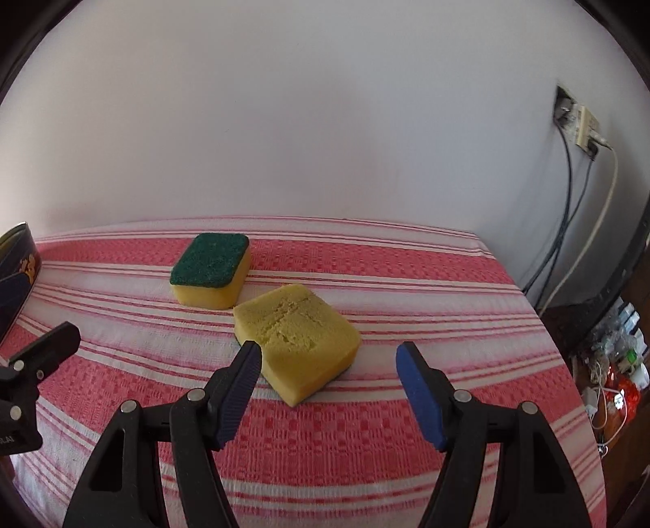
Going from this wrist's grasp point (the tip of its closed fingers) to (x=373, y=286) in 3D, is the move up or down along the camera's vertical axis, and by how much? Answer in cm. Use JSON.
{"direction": "up", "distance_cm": 2.9}

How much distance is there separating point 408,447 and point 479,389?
6.8cm

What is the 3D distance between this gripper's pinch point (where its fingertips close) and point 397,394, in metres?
0.05

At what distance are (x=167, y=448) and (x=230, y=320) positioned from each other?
9.9cm

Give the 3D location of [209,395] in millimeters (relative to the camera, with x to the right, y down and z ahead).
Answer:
(-38, 38, 70)

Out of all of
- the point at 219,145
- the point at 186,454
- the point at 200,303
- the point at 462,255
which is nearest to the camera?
the point at 186,454

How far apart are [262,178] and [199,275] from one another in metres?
0.16

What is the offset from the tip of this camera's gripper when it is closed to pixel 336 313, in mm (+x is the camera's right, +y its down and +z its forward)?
(5, -16, 16)

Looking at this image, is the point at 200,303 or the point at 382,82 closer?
the point at 200,303

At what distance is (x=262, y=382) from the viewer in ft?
0.44

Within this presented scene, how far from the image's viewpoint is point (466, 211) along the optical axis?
0.32 m

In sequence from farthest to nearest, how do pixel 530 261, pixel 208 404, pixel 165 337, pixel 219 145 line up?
pixel 530 261, pixel 219 145, pixel 165 337, pixel 208 404

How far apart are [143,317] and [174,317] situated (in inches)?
1.12

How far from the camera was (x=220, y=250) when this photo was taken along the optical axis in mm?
181

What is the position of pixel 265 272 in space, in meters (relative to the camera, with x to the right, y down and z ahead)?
(-0.051, -0.005, 0.211)

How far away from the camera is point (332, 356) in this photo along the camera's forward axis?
0.13 metres

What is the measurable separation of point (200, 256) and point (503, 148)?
1.288ft

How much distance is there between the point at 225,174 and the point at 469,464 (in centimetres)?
31.6

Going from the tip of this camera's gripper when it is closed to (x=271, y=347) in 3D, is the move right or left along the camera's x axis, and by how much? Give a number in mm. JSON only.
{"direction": "left", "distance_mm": 29}

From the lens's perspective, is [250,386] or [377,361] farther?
[377,361]

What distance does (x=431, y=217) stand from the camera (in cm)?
32.4

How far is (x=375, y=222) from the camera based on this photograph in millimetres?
297

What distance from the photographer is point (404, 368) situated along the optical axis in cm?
9.9

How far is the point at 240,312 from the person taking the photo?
0.14m

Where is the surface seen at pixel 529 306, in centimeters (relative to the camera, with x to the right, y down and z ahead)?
(22.3, 3.1, 20.8)

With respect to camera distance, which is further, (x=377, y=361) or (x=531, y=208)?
(x=531, y=208)

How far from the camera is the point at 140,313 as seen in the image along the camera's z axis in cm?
15.6
